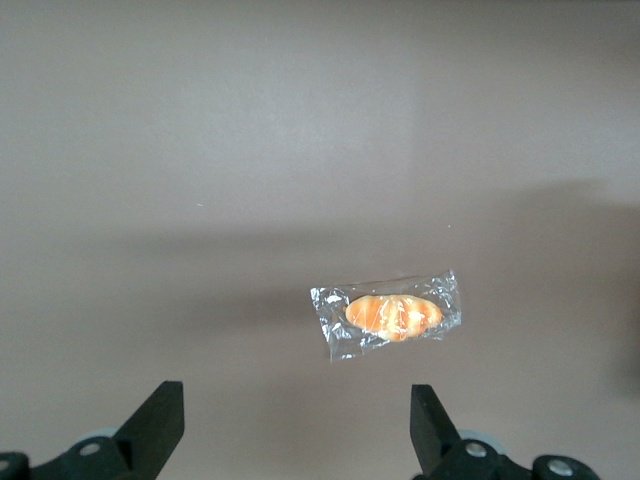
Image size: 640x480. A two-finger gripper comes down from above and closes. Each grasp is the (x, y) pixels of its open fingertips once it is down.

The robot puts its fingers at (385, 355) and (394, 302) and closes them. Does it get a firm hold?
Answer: No

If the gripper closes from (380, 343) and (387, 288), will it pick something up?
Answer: Yes

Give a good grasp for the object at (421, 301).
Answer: [[390, 344], [397, 288]]

